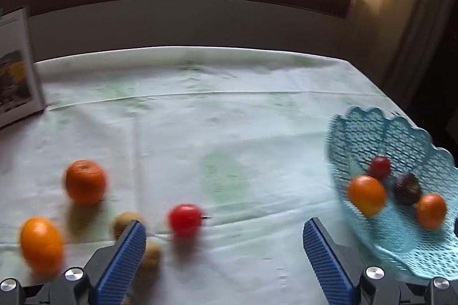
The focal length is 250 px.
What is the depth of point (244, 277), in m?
0.169
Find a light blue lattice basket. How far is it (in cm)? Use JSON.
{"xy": [360, 135], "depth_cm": 26.1}
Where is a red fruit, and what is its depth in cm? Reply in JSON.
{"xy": [184, 218], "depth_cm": 17.6}
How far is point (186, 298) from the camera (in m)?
0.153
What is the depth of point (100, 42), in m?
0.556
